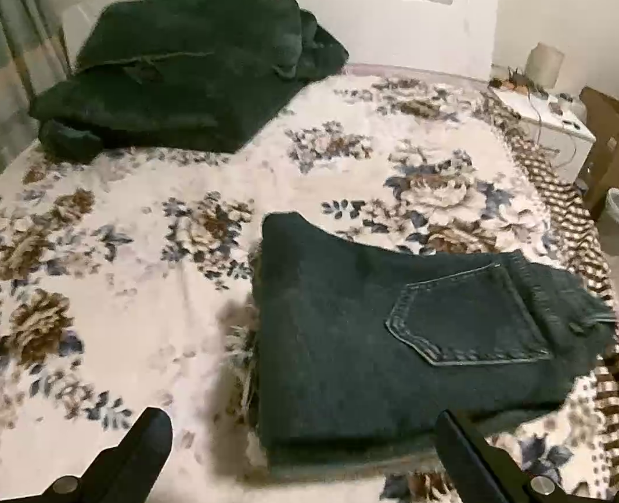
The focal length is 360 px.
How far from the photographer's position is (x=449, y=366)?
9.12 inches

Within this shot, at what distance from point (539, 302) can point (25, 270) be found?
865mm

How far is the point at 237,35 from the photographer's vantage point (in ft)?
2.986

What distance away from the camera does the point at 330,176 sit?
2.470 ft

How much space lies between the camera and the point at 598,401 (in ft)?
1.268

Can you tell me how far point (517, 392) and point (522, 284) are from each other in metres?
0.113

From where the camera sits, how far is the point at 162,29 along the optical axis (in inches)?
33.33

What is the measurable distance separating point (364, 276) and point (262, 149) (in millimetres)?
610

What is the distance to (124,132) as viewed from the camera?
81.7 cm

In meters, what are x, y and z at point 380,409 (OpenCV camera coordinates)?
(0.046, 0.099, 0.207)

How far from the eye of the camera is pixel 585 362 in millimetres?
213

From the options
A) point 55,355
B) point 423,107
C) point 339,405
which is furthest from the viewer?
point 423,107

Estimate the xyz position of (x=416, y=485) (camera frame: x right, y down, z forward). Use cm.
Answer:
(13.4, 27.7, 34.8)

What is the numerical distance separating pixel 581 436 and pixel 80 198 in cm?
109.5

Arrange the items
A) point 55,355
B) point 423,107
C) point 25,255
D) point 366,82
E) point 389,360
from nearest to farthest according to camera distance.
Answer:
point 389,360 < point 55,355 < point 25,255 < point 423,107 < point 366,82

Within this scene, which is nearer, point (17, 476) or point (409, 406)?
point (409, 406)

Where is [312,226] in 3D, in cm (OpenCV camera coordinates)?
(0.3, -2.3, 33.5)

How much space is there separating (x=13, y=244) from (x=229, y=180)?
1.814ft

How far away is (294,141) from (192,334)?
54.9 centimetres

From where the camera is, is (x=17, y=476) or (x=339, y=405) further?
(x=17, y=476)

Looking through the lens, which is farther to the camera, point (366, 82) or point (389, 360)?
point (366, 82)

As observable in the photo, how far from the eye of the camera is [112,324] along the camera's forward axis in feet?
1.656

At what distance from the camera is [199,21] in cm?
87.8
